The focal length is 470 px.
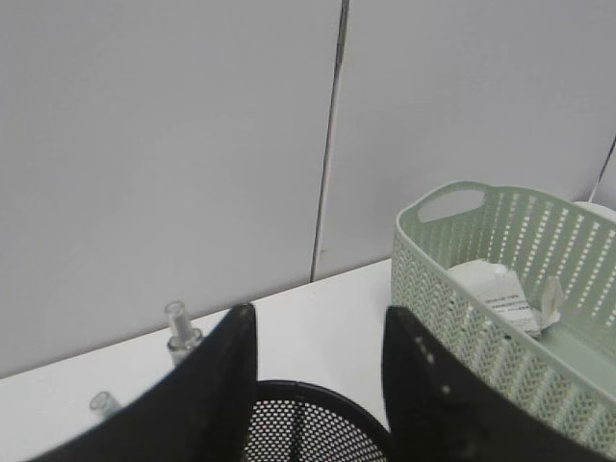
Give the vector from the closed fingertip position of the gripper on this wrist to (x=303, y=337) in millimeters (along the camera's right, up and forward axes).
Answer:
(-5, -52, 200)

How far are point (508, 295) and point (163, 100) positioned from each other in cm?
26.3

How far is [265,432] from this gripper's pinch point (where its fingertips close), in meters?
0.08

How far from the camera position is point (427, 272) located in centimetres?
26.2

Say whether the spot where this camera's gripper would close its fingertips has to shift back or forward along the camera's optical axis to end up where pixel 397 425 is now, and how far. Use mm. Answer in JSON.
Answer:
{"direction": "back", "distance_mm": 18}

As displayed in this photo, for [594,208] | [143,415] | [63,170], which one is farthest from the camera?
[594,208]

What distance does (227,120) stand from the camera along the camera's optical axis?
0.27 meters

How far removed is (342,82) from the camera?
0.30m

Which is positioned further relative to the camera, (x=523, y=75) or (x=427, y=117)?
(x=523, y=75)

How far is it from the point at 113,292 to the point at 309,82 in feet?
0.57

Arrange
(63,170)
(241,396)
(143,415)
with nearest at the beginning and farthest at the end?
(143,415)
(241,396)
(63,170)

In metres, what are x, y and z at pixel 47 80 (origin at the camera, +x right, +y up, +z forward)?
(-0.118, 0.060, 0.216)

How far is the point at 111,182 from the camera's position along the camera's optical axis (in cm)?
25.5

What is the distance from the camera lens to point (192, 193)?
28.5cm

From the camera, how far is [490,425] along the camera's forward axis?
7.0 centimetres

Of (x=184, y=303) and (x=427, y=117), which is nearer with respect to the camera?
(x=184, y=303)

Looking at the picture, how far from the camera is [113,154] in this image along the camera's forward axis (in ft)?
0.81

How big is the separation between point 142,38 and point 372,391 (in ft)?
0.76

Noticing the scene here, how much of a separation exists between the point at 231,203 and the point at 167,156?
55 millimetres

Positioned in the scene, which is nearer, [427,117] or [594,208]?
[427,117]

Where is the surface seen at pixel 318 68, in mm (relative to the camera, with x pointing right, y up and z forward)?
(6, 88, 288)

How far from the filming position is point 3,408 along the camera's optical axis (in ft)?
0.82

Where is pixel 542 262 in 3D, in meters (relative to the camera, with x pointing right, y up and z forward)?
(0.174, -0.036, 0.353)

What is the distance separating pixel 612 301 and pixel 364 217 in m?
0.18

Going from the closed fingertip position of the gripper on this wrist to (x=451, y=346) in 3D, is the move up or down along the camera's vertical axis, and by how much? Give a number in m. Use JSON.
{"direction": "down", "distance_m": 0.040}

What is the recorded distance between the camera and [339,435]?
17.1 centimetres

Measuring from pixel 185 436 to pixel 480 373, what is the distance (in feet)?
0.69
